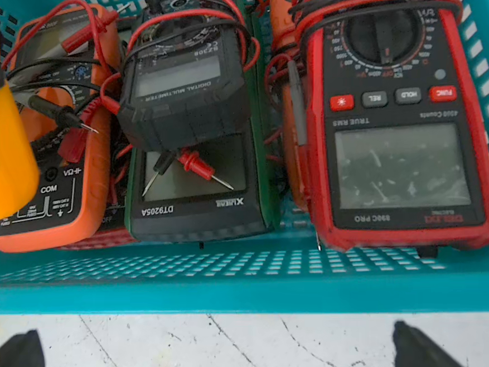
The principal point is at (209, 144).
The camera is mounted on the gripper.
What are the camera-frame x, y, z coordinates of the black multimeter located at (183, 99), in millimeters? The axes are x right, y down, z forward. [-13, -18, 179]
